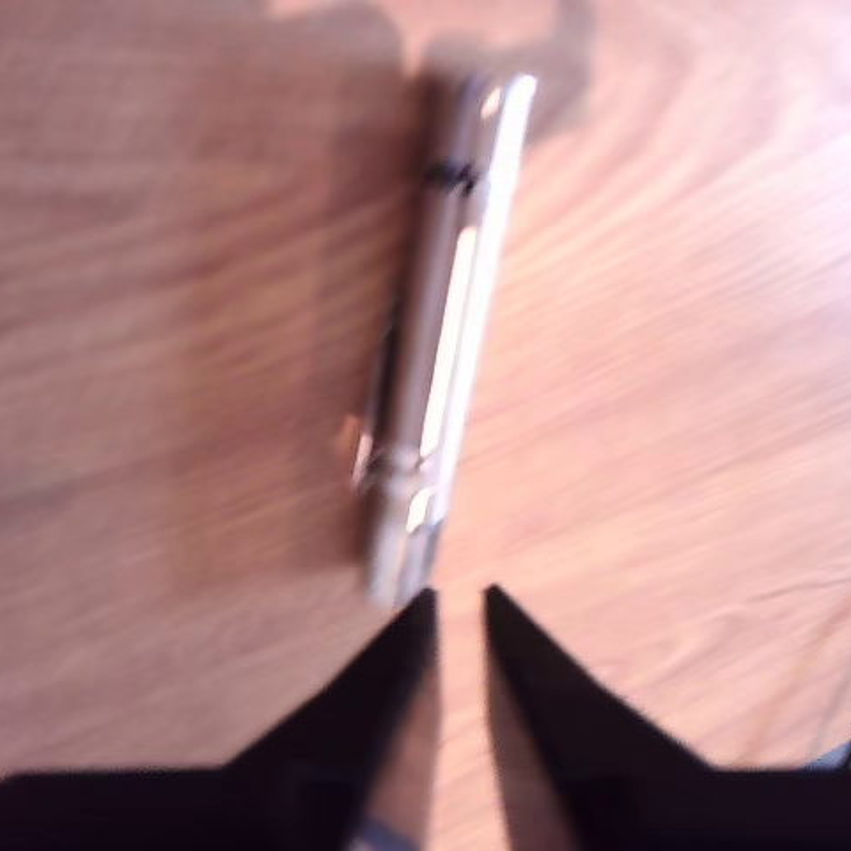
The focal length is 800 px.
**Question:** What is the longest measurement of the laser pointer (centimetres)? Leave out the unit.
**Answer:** 11.8

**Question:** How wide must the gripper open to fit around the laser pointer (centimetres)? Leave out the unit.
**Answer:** 2.0

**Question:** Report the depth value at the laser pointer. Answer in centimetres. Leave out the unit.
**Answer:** 16.2

